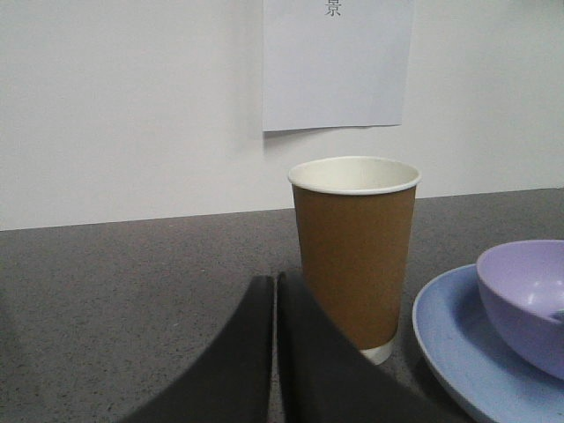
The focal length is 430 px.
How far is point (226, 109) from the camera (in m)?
0.590
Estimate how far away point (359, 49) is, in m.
0.579
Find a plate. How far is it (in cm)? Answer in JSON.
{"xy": [441, 335], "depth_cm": 29.8}
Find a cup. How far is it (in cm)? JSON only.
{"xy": [355, 256], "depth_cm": 26.5}
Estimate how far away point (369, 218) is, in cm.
25.3
